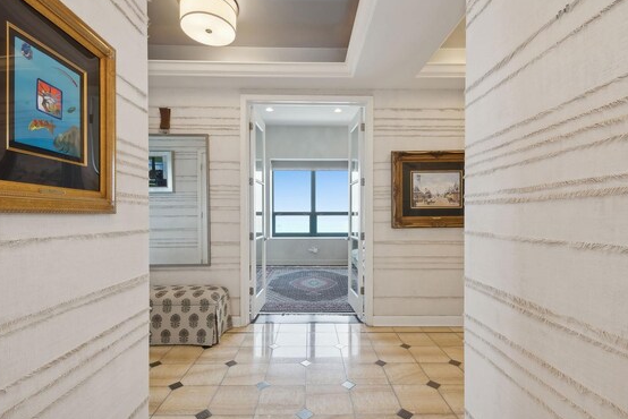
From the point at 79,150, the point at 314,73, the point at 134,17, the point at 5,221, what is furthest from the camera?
the point at 314,73

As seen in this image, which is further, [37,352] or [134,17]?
[134,17]

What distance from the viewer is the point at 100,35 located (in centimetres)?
112

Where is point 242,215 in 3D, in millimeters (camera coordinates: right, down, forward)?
(-764, 66, 3424)

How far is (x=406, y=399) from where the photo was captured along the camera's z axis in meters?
2.12

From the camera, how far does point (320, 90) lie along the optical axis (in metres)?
3.44

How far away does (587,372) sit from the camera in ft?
2.63

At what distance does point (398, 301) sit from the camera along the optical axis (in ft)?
11.3

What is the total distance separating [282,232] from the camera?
7.01 m

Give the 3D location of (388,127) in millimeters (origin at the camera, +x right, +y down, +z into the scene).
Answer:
(795, -880, 3465)

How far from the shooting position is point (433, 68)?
3.16 meters

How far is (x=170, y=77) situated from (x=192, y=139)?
620 mm

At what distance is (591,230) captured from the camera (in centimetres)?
79

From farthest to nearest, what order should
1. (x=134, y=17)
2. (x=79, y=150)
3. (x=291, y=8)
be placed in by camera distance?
1. (x=291, y=8)
2. (x=134, y=17)
3. (x=79, y=150)

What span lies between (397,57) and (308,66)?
84 centimetres

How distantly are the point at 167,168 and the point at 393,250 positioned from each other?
101 inches

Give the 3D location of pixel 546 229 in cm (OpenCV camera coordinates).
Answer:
(67, 6, 94)

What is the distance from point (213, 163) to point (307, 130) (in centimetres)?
364

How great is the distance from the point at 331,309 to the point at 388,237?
1.20 metres

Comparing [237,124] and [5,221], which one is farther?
[237,124]

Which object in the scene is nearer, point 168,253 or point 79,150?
point 79,150

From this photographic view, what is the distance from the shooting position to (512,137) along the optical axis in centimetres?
111

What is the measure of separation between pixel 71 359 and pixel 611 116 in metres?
1.59
